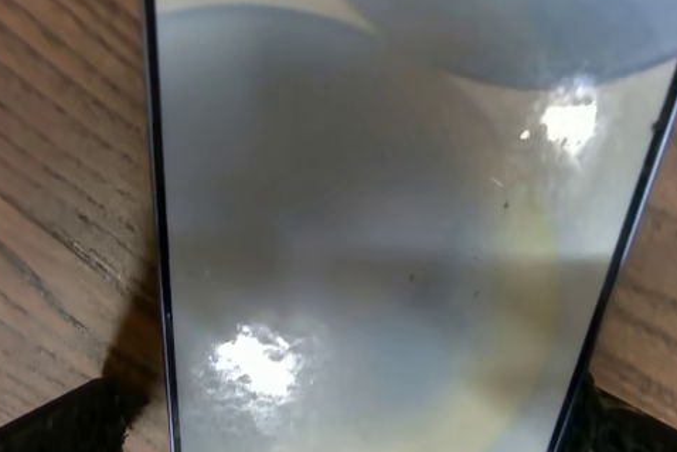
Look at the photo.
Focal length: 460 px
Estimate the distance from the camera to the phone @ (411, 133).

Relative to the camera, the phone @ (411, 133) sits at a depth of 76 mm.

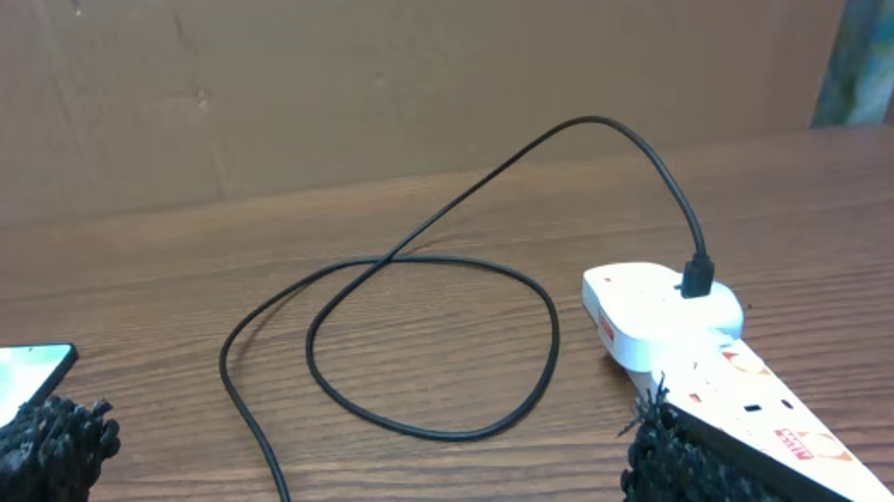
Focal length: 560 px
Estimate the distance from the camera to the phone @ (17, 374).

Relative to the camera, the phone @ (17, 374) sits at a depth of 399 mm.

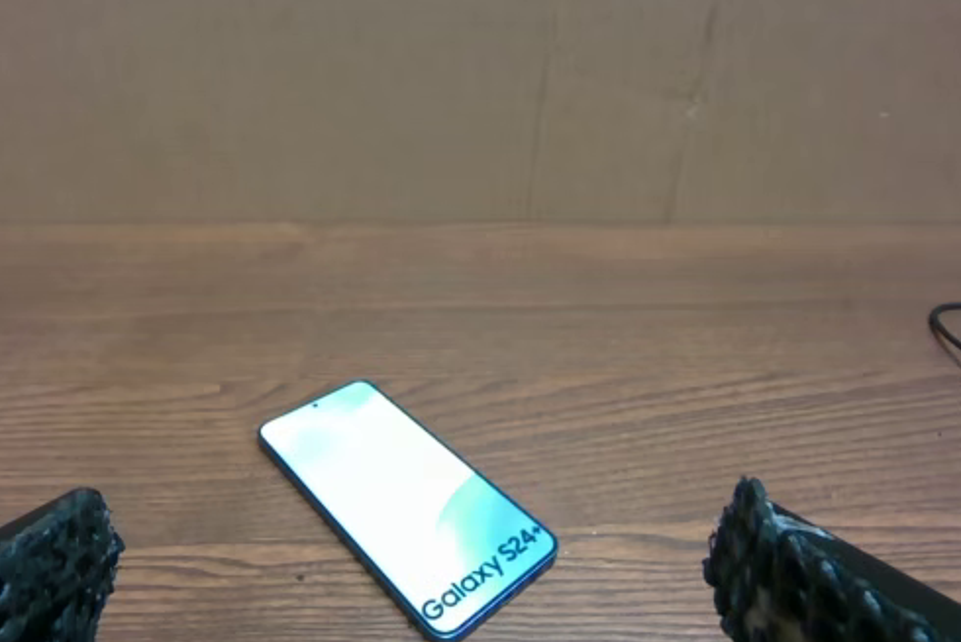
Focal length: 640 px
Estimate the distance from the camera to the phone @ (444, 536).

Relative to the camera, the phone @ (444, 536) sits at a depth of 294 mm.

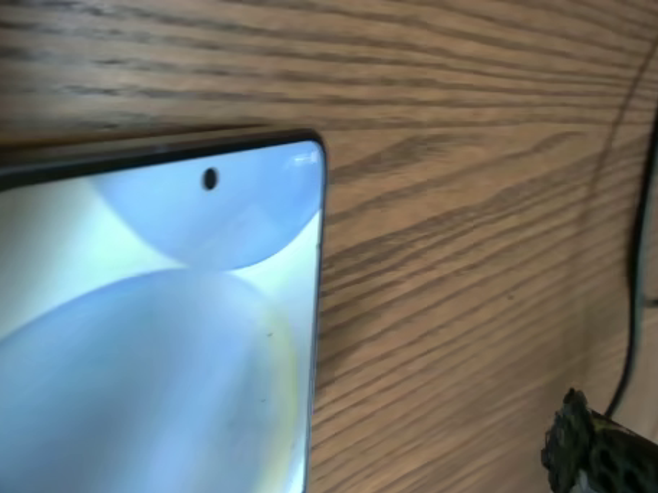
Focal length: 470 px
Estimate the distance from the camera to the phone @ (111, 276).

Relative to the camera, the phone @ (111, 276) sits at a depth of 74 mm.

